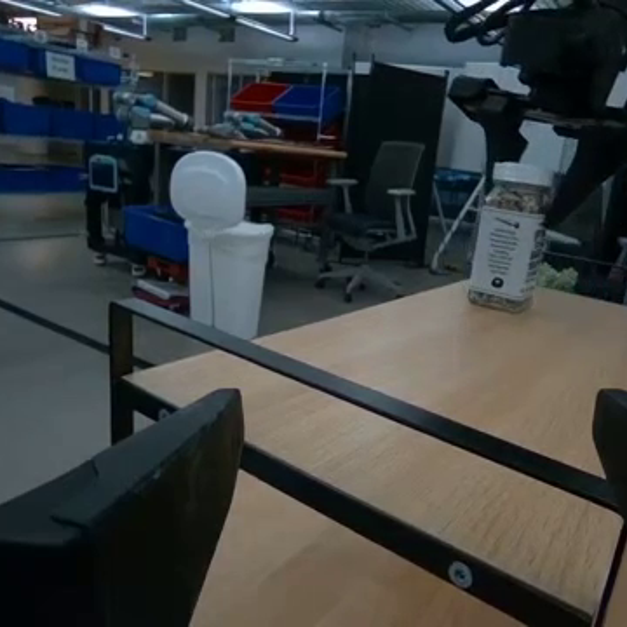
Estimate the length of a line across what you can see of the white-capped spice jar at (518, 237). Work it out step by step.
Actual size ≈ 4.9 cm
Edges: (476, 231), (543, 241)
Apparent size = sqrt((543 - 476)^2 + (241 - 231)^2) = 68 px
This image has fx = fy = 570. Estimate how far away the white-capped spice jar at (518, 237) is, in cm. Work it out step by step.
Depth = focal length * actual size / apparent size = 570 * 4.9 / 68 = 41.1 cm
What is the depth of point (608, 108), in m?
0.399
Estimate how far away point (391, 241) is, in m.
3.514
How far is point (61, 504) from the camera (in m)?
0.063
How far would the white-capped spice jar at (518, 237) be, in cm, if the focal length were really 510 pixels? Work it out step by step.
Depth = focal length * actual size / apparent size = 510 * 4.9 / 68 = 36.8 cm
